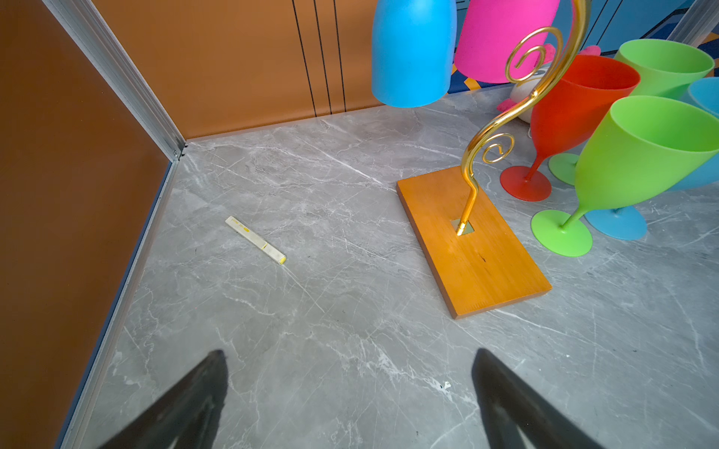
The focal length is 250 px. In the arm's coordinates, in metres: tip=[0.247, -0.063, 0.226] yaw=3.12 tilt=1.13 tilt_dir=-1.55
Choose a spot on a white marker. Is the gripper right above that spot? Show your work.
White marker: at (233, 222)
Where the gripper would land: (364, 406)
Offset right in the image ≈ -0.206 m
Offset up in the image ≈ 0.237 m
Image right, in the arm's axes = (cos(yaw), sin(yaw)) = (cos(3.12), sin(3.12)) = (-1.000, 0.022)
Image up, in the arm's axes = (-sin(yaw), cos(yaw)) = (-0.022, -1.000)
Move = offset right × image right + offset up × image up = -0.206 × (-1.000, 0.022) + 0.237 × (-0.022, -1.000) = (0.201, -0.242) m
Goal = tip + move = (0.247, -0.063) + (0.201, -0.242) = (0.448, -0.305) m
Distance to move = √(0.201² + (-0.242)²) = 0.315 m
Lined up (within 0.02 m)? 0.315 ≥ 0.02, so no
